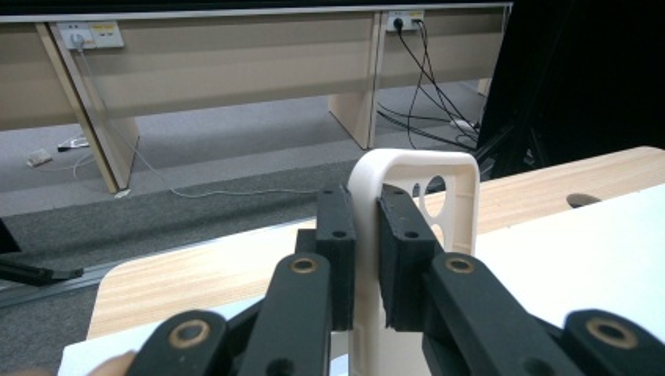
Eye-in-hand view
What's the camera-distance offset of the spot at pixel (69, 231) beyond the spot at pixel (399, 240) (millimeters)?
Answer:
1225 mm.
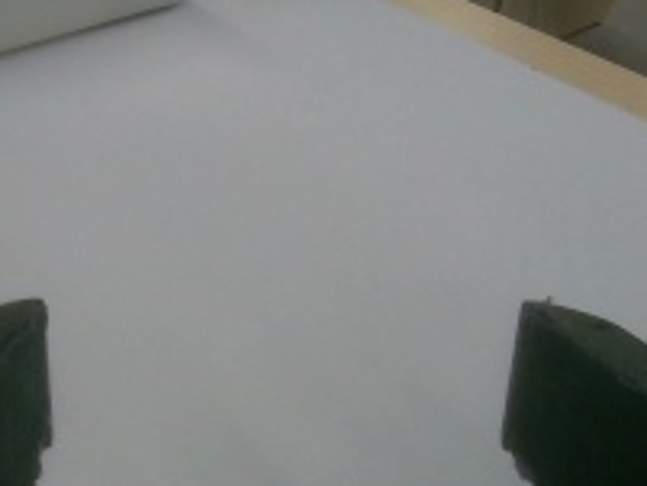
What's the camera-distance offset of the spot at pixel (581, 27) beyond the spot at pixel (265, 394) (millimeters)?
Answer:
1975 mm.
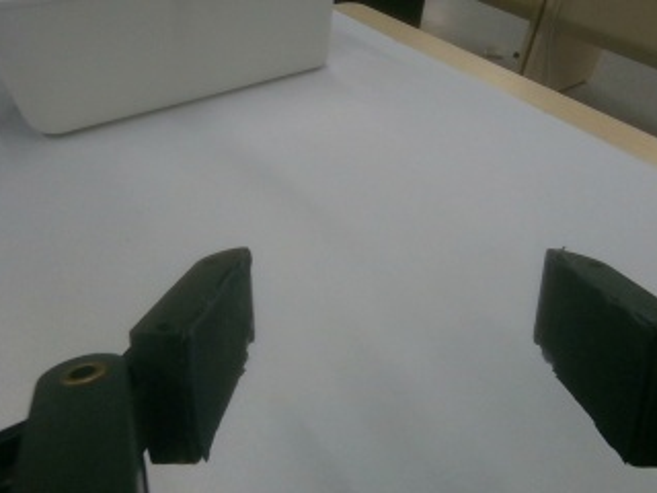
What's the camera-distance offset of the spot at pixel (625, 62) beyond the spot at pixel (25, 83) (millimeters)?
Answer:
1896 mm.
